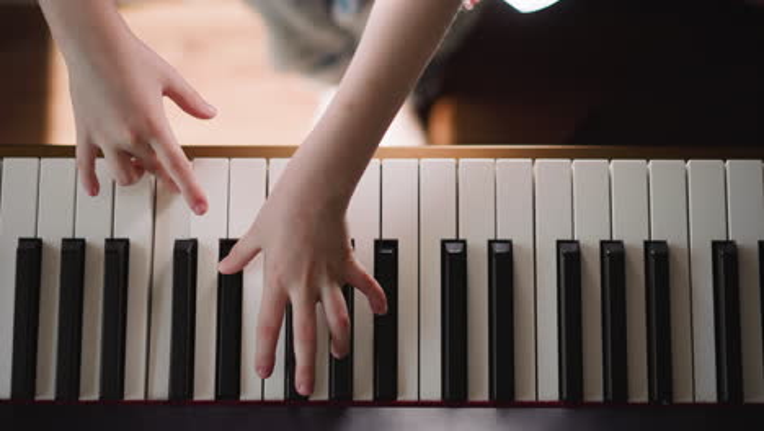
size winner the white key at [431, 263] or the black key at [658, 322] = The white key
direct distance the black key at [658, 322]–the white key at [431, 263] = 142 mm
